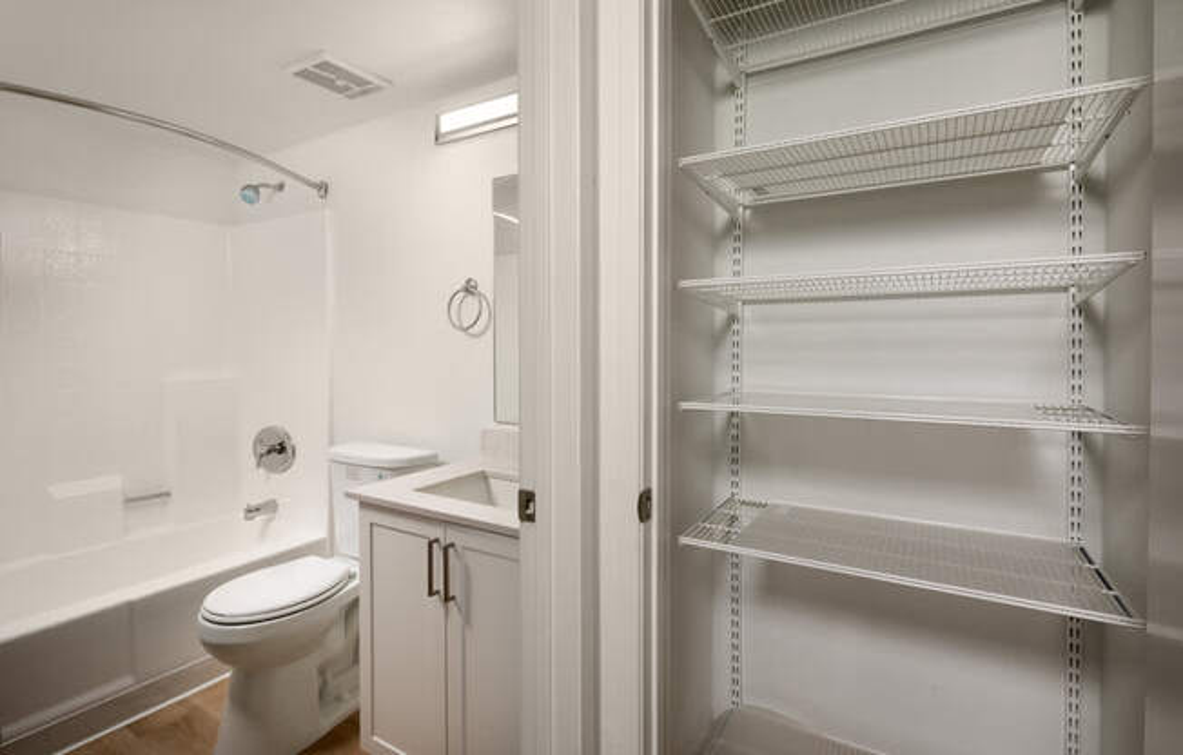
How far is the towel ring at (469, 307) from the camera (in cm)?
212.7
